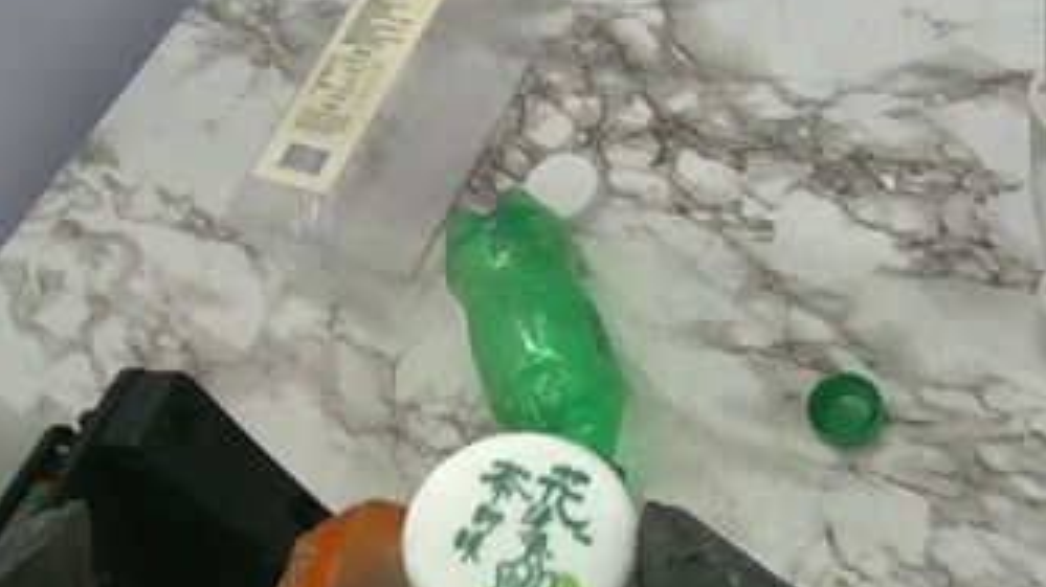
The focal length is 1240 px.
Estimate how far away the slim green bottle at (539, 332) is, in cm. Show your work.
Real size ≈ 5.6 cm
Endpoints: (475, 355), (596, 312)
Size in the image = √((596 − 475)² + (355 − 312)²) = 128 px
Depth = focal length × real size / size in the image = 1240 × 5.6 / 128 = 54.2 cm
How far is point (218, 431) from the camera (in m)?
0.255
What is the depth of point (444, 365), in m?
0.612
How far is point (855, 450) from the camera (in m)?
0.513
